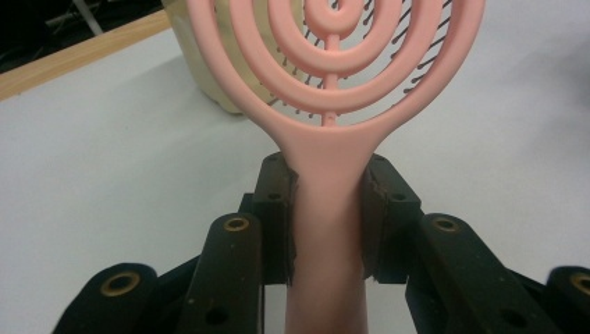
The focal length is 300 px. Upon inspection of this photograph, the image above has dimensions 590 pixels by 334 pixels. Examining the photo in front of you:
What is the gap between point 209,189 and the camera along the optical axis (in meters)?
0.216

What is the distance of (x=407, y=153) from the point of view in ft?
0.733

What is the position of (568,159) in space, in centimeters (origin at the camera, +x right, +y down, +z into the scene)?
(19.3, -0.6, 21.2)

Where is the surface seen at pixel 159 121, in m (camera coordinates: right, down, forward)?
(-0.118, -0.040, 0.262)

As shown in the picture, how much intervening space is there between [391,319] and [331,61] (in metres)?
0.144

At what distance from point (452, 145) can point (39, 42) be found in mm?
1788

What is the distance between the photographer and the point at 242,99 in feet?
0.247

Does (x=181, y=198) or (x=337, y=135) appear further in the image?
(x=181, y=198)

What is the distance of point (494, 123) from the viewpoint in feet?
0.774

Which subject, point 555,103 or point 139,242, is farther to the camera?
point 555,103

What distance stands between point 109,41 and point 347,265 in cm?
41.8

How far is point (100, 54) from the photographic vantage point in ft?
1.132

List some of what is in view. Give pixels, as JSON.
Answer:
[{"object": "cup", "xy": [209, 77]}, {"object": "rings", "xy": [334, 63]}]

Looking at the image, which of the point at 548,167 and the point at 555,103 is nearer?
the point at 548,167

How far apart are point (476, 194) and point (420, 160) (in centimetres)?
4.2

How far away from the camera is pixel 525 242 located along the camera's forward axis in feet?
0.589

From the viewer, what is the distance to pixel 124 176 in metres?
0.229

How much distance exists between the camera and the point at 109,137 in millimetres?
254
